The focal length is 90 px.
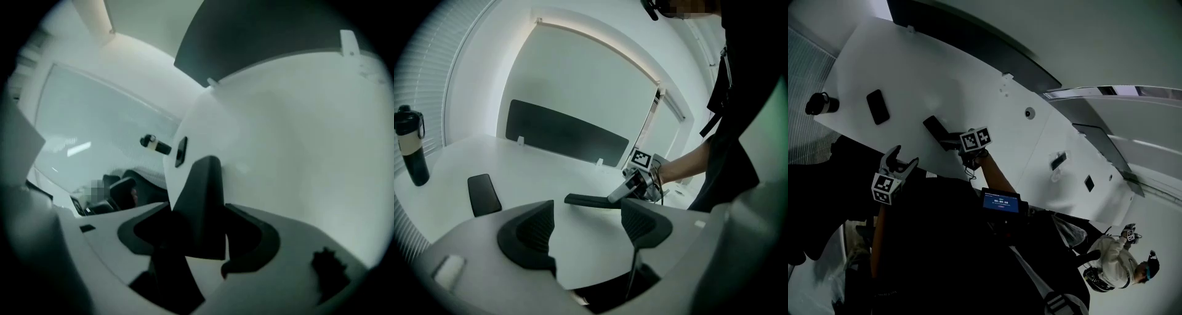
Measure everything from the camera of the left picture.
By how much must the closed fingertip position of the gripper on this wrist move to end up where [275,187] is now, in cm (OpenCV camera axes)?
(12.3, -0.7, 0.3)

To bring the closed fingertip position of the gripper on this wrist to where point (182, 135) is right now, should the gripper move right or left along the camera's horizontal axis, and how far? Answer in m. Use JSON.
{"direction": "left", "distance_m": 0.084}

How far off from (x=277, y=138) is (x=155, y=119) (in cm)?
80.7

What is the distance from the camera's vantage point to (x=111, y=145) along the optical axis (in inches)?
24.84

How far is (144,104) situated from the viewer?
0.640 metres

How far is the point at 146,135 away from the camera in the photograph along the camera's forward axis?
546 millimetres

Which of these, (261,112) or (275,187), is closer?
(275,187)

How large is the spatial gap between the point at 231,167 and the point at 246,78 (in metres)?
0.328

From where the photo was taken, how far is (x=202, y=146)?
0.309 m

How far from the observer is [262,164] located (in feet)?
0.453

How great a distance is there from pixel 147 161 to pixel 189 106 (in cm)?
61.6

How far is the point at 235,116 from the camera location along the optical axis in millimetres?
234

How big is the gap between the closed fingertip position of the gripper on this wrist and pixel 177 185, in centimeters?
25.9

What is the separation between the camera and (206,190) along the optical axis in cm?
10.9

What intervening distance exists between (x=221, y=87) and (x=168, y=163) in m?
0.513

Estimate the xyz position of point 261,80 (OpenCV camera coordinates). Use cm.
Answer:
(18.6, -22.2, 19.3)

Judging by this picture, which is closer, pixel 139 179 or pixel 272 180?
pixel 272 180

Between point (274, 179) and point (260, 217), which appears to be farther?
point (274, 179)

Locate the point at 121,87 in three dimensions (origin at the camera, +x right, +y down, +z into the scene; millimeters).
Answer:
(-608, -555, 514)

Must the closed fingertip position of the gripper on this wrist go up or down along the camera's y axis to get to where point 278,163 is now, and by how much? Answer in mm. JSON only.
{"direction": "up", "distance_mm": 42}

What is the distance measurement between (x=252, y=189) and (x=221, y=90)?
1.388 ft

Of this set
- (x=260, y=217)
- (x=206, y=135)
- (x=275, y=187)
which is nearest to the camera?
(x=260, y=217)

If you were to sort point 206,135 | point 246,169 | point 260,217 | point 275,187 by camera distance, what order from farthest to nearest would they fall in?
point 206,135
point 246,169
point 275,187
point 260,217

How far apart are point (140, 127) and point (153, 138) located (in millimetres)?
261

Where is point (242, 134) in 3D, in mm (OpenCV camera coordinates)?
(102, -52, 198)

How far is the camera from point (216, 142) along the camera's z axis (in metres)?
0.257

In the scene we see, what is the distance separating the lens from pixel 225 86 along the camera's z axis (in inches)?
14.17
